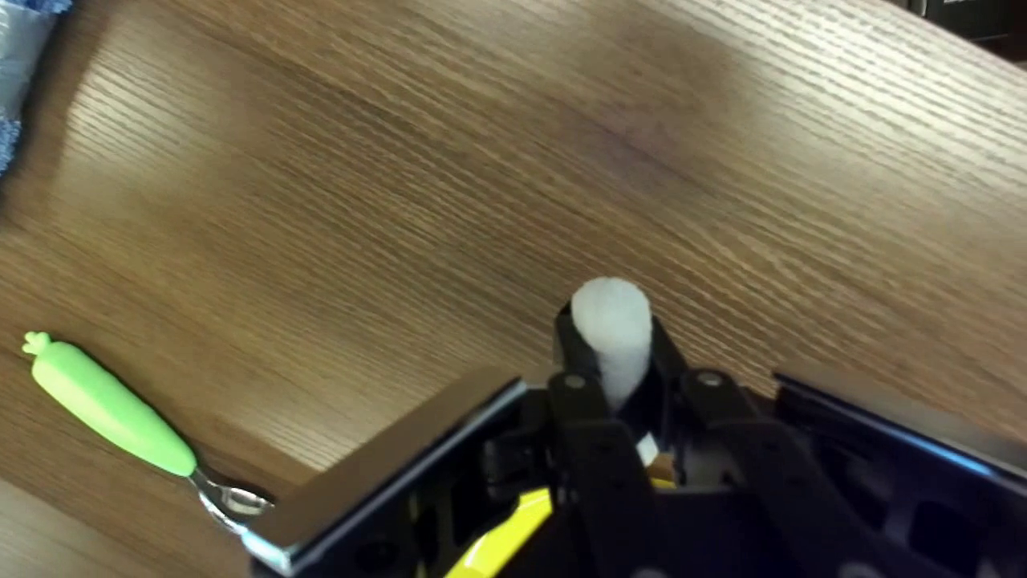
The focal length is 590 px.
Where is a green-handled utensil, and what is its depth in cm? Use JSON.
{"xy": [124, 417], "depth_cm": 26.3}
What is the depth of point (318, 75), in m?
0.224
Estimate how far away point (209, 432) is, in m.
0.278
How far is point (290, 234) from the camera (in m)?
0.244
